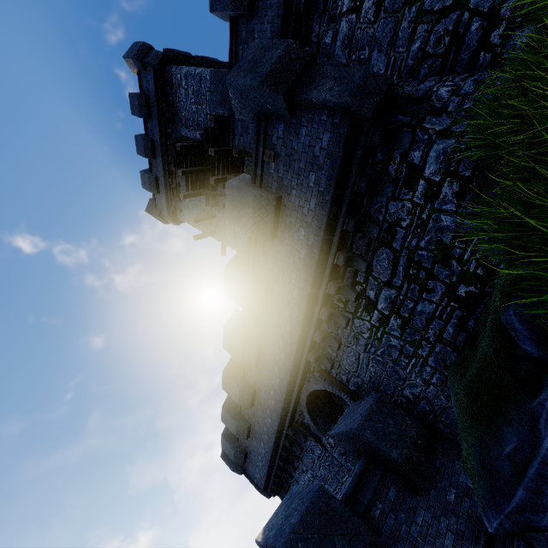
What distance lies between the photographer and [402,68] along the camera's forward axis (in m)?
7.57

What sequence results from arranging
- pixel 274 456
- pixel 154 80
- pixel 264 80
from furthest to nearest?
1. pixel 154 80
2. pixel 274 456
3. pixel 264 80

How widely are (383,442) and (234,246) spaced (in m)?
14.0

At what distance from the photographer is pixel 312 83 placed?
20.1 feet

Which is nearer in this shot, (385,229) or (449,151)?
(449,151)

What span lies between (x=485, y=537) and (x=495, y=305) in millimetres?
5587

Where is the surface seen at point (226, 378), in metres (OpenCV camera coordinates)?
(-2.27, 5.02, 13.11)

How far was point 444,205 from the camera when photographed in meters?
5.66

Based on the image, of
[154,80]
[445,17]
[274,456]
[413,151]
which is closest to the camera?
[413,151]

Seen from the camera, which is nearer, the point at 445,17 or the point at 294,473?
the point at 445,17

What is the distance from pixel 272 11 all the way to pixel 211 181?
22.8ft

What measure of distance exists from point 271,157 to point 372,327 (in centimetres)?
553

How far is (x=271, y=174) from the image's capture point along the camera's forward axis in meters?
7.72

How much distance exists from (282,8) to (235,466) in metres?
22.4

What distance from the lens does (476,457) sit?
4.06m

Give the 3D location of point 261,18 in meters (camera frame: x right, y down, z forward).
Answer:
(-0.42, -8.57, 9.19)

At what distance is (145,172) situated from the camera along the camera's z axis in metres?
20.8

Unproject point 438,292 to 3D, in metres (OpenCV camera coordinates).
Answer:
(3.81, 0.43, 6.34)

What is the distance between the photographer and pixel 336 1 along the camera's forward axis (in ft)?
26.4

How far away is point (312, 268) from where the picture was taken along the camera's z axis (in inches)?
309

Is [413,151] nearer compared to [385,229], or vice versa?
[413,151]

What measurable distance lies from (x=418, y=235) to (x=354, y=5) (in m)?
7.01

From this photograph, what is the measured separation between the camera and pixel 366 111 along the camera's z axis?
550cm
